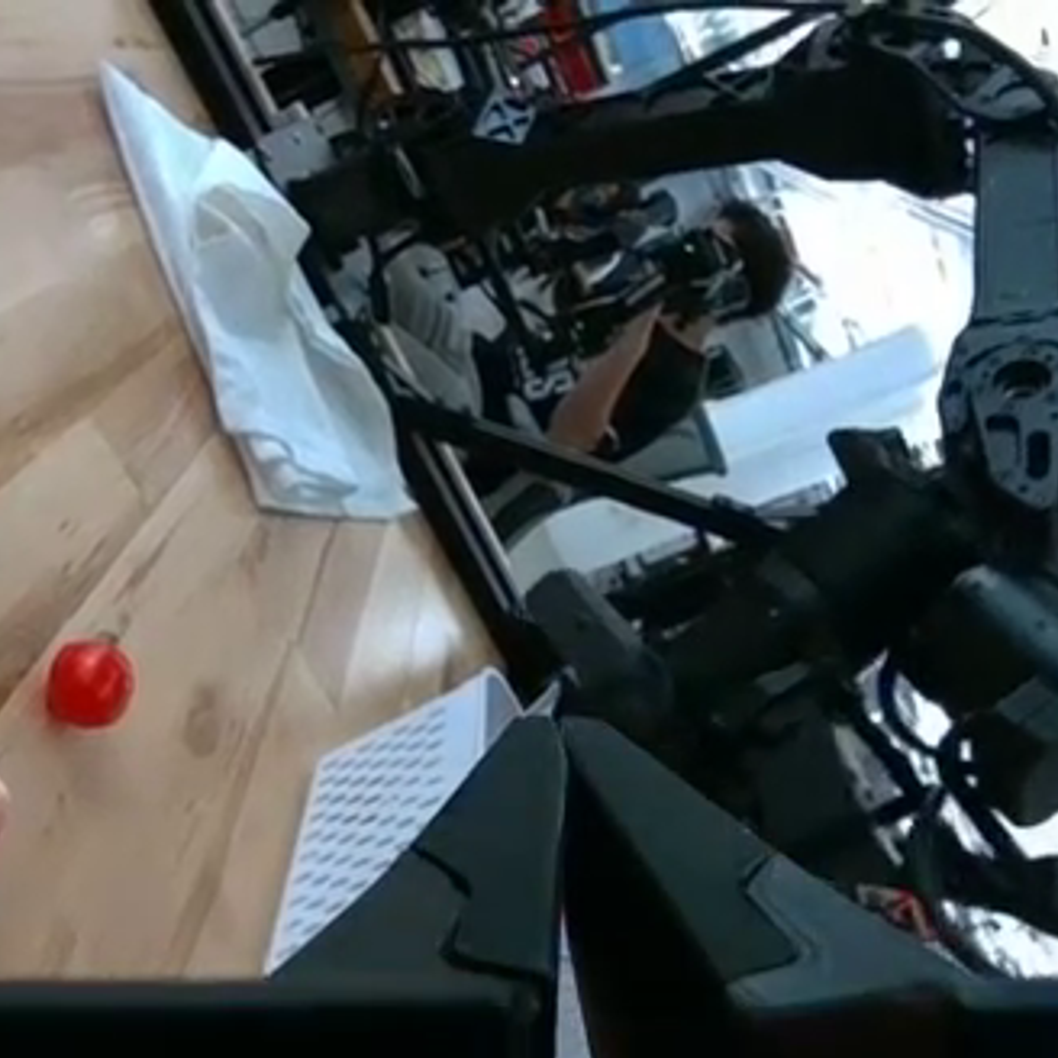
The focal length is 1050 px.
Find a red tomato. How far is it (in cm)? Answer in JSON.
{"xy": [91, 678], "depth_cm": 30.2}
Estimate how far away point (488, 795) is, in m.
0.084
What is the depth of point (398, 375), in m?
0.741
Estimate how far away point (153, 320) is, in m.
0.470
